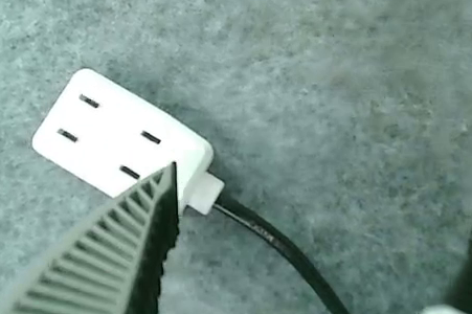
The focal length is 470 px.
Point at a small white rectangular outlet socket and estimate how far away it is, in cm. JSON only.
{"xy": [111, 138], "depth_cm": 11.6}
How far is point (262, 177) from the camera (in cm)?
13.4
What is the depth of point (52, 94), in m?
0.138
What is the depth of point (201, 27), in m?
0.138
